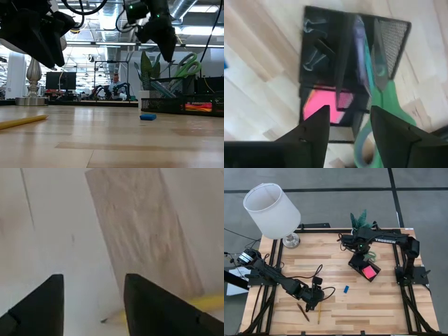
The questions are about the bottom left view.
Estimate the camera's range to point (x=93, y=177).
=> ~8 in.
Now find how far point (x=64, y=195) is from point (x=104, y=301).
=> ~3 in.
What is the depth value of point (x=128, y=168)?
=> ~8 in.
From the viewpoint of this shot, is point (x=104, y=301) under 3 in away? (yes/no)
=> No.
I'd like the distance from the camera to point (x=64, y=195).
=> ~8 in.
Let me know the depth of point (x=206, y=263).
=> ~7 in.
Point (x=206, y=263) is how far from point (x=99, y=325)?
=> ~3 in.
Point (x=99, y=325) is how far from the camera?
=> ~7 in.
